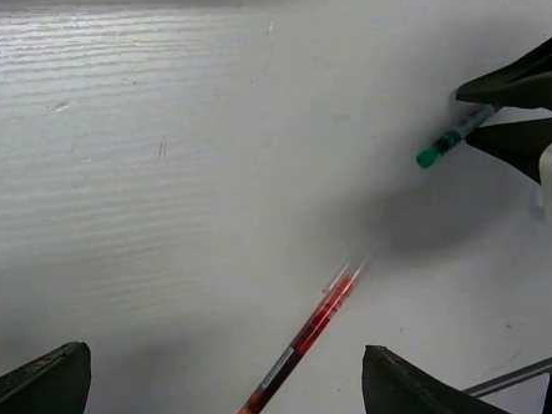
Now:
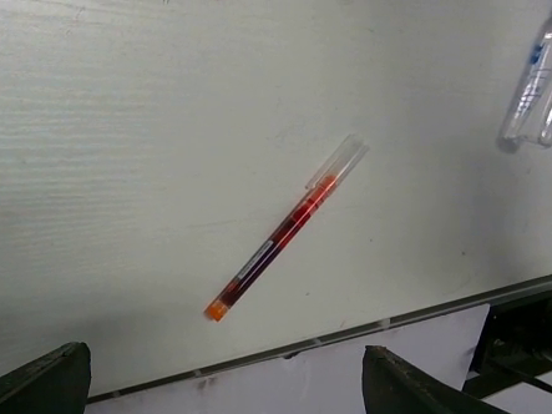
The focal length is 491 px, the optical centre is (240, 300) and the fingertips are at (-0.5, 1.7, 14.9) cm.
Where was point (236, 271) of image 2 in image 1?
[259, 381]
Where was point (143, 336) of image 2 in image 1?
out of view
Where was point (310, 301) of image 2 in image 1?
[343, 396]
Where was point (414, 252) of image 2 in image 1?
[451, 334]
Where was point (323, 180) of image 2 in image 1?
[339, 283]
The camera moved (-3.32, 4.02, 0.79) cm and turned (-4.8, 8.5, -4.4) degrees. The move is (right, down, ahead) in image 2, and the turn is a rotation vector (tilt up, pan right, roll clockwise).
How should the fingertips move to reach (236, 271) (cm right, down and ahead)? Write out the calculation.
Match in image 1: (259, 381)
Lens distortion: small
With the camera's turn undone = (259, 381) rotated by (4.8, -8.5, 4.4) degrees = (181, 338)
Disparity in y = 338 - 271 = 67 px
Pixels from centre = 338 - 300 = 38 px
Depth = (focal length · move down - pixels from centre · move ahead) / disparity = (491 · 4.02 - 38 · 0.79) / 67 = (1973.82 - 30.02) / 67 = 1943.8 / 67 = 29.0 cm
Right of the camera = (x - centre x) · depth / focal length = (236 - 240) · 29.0 / 491 = -0.2 cm
Down from the camera = (y - centre y) · depth / focal length = (271 - 300) · 29.0 / 491 = -1.7 cm
From the fingertips = (right, down, depth) - fingertips = (-0.2, -1.7, 29.0) - (-0.5, 1.7, 14.9) = (0.3, -3.4, 14.1) cm
If I closed now, would that point be between the fingertips? no
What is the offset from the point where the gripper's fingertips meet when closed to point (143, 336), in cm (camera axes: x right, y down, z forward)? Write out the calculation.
Match in image 1: out of view, so can't triangulate
Estimated depth ≈ 28.0 cm
Right of the camera = (x - centre x) · depth / focal length = (143 - 240) · 28.0 / 491 = -5.5 cm
Down from the camera = (y - centre y) · depth / focal length = (336 - 300) · 28.0 / 491 = 2.1 cm
From the fingertips = (right, down, depth) - fingertips = (-5.5, 2.1, 28.0) - (-0.5, 1.7, 14.9) = (-5.0, 0.4, 13.1) cm
If I closed now, would that point be between the fingertips? no
